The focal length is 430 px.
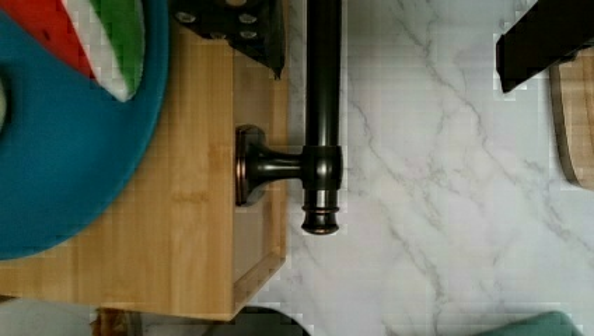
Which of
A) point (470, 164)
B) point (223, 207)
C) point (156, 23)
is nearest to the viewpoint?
point (156, 23)

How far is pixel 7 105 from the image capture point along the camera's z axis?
0.852 ft

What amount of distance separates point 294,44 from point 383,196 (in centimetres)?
14.5

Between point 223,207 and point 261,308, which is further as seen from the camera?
point 261,308

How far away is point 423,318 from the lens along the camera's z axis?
0.352 m

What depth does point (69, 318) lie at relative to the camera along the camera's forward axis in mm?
340

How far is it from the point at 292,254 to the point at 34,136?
0.689 feet

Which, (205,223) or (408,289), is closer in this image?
(205,223)

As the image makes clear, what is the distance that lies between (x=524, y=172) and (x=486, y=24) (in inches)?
4.54

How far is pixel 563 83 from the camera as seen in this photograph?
303mm

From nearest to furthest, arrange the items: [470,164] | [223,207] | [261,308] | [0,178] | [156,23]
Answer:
[156,23], [223,207], [0,178], [470,164], [261,308]

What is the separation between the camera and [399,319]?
0.356m

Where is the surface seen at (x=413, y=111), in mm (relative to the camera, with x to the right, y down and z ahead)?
(87, -41, 341)

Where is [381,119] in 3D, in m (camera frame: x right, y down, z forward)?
(0.063, -0.035, 0.347)

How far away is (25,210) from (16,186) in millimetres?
17

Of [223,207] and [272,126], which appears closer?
[223,207]

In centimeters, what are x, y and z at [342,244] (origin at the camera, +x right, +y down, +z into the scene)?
(3.3, 6.7, 36.1)

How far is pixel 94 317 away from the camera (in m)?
0.363

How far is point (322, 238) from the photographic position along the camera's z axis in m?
0.364

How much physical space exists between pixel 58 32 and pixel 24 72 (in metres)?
0.084

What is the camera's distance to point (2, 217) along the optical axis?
0.853ft

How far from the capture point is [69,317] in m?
0.340
